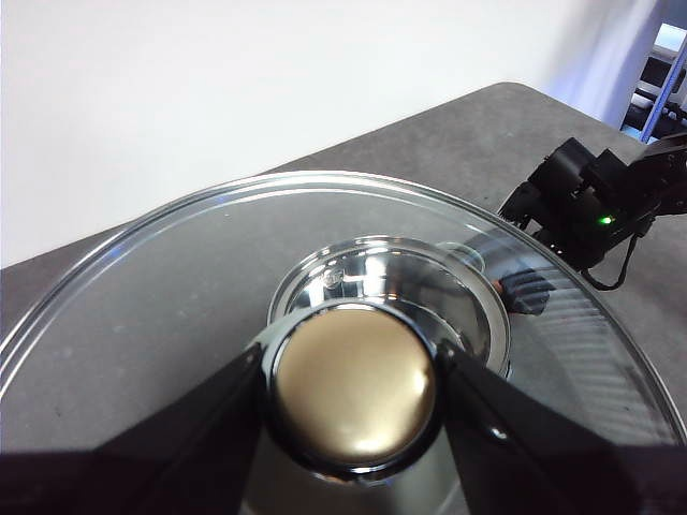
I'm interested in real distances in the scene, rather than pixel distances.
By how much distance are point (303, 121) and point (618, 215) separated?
1.940ft

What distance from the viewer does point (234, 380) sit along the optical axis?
106 mm

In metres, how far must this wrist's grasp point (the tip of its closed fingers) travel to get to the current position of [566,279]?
0.117

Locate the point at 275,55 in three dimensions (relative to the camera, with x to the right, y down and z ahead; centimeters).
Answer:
(-12.2, -32.6, 78.5)

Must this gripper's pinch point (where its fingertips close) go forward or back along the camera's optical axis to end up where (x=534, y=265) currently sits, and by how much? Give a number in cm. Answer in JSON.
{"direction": "forward", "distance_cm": 8.0}

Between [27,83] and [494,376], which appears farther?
[27,83]

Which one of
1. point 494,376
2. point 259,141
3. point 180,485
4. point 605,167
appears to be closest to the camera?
point 180,485

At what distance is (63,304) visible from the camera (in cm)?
18.9

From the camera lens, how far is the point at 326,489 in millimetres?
124

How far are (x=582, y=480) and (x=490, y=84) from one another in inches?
46.78

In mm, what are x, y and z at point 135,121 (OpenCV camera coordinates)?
(-314, -199, 713)

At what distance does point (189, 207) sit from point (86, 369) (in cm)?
43.4

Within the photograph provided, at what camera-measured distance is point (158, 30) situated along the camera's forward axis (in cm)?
65.9

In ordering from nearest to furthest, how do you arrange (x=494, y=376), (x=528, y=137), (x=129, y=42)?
(x=494, y=376) < (x=129, y=42) < (x=528, y=137)

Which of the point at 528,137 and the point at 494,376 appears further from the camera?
the point at 528,137

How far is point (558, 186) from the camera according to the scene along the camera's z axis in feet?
1.574

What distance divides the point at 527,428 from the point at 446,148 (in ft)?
2.952

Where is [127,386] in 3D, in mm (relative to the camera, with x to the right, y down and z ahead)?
(-255, 147, 557)

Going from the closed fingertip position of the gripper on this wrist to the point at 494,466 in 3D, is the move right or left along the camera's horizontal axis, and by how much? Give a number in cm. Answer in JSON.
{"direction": "right", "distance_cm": 2.8}

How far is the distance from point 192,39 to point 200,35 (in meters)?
0.012

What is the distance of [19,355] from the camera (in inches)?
6.74

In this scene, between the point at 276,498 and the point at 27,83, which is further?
the point at 27,83

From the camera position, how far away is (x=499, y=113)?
3.384 feet

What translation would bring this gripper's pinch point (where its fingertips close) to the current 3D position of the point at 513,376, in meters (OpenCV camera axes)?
(0.151, 0.083, 0.322)

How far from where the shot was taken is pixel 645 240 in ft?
2.458

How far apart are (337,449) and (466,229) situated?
0.471 ft

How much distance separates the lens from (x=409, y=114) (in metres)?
1.039
